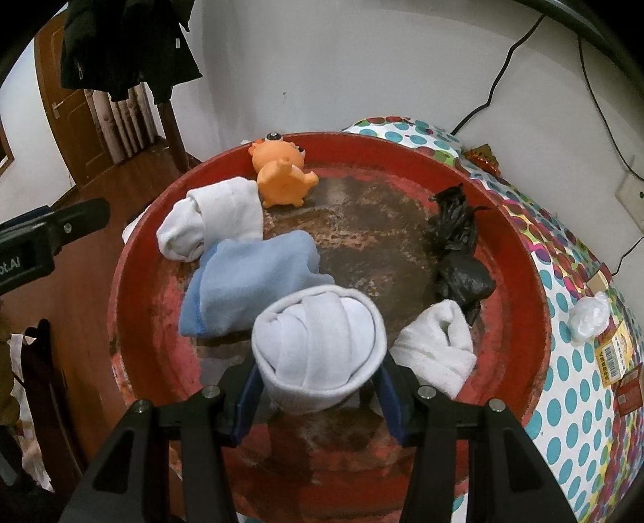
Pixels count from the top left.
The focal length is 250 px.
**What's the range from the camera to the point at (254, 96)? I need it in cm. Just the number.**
60

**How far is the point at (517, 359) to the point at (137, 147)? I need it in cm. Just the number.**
276

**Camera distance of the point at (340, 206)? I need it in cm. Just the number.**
22

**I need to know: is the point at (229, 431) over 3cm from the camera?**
Yes

